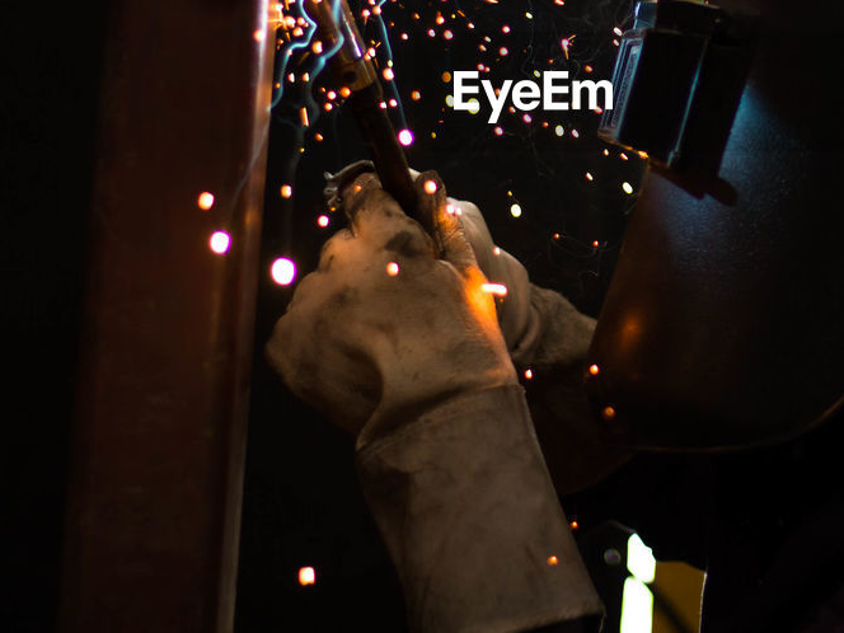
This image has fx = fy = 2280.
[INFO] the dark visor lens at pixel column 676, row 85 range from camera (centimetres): 117.1
